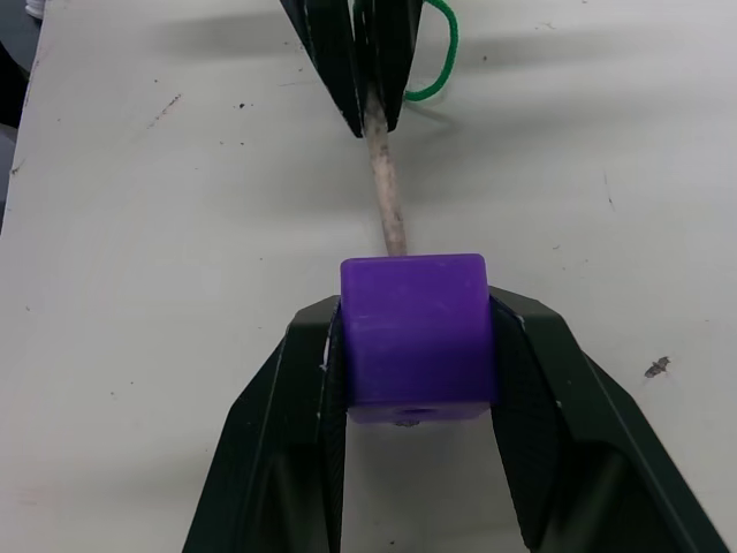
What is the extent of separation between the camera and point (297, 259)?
0.113 metres

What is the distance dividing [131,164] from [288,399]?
3.95 inches

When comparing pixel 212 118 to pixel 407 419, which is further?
pixel 212 118

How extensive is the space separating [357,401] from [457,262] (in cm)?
3.1

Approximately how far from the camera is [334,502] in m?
0.068

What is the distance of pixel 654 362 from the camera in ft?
0.337

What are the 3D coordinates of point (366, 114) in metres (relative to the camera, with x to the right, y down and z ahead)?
(0.000, -0.037, 0.106)

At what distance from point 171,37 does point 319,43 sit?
0.080 m

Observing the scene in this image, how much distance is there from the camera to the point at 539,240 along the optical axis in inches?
4.49

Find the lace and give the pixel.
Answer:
[453,48]

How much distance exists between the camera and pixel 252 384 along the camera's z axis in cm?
6.7

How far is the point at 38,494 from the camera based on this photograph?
0.315ft

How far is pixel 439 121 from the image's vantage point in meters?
0.129

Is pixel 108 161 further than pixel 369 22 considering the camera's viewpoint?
Yes

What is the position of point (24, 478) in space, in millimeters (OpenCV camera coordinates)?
(-75, 45, 98)

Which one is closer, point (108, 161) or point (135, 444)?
point (135, 444)

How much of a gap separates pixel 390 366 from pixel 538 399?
2.5 centimetres

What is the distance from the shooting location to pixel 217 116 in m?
0.134
